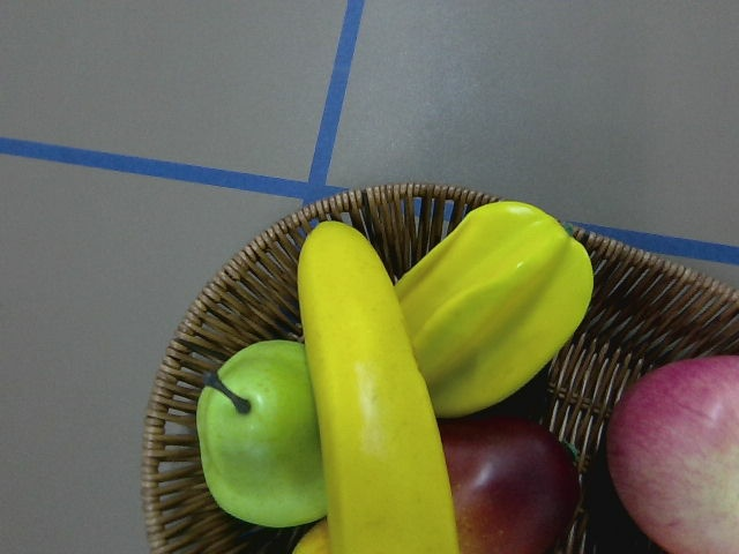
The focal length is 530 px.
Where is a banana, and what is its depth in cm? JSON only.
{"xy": [388, 491], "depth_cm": 15.6}
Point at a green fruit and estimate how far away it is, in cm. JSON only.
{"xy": [258, 424], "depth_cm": 18.4}
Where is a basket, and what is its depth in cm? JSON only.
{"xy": [658, 312], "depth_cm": 24.1}
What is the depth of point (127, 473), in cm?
26.5
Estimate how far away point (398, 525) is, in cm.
15.4
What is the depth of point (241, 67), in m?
0.315
